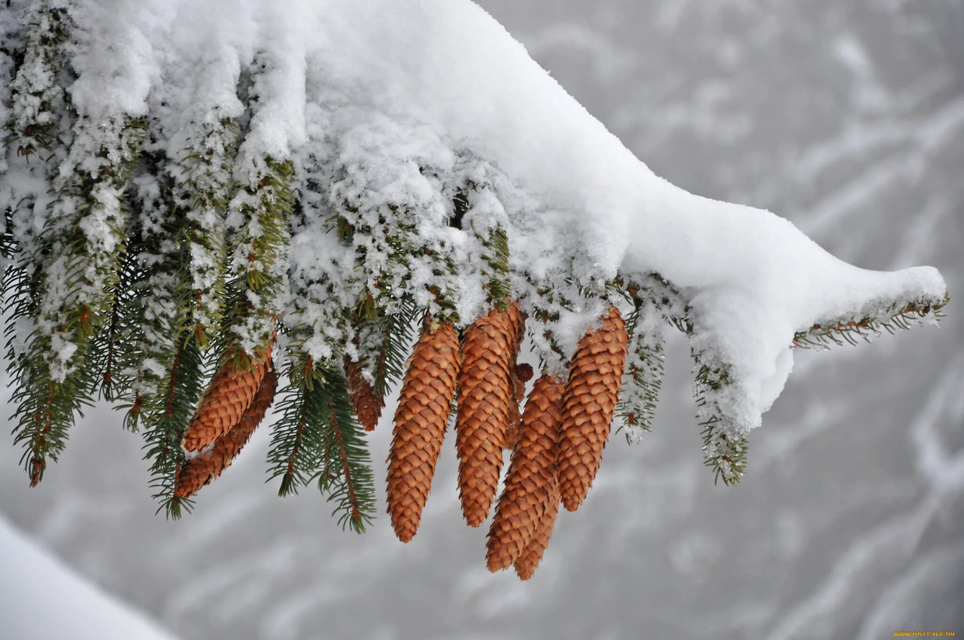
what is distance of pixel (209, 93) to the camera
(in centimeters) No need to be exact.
Approximately 46 centimetres.
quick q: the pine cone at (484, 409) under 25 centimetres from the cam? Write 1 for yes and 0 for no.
0
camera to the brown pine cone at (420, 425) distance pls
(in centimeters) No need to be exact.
Approximately 45 centimetres.
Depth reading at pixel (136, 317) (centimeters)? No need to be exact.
Approximately 48 centimetres.
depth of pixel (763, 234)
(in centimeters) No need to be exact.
Approximately 50 centimetres.
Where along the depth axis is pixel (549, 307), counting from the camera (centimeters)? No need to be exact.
Approximately 49 centimetres.
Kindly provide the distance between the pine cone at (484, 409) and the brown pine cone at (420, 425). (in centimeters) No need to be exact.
Approximately 4 centimetres.
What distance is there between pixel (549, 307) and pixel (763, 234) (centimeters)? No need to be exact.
Approximately 14 centimetres.
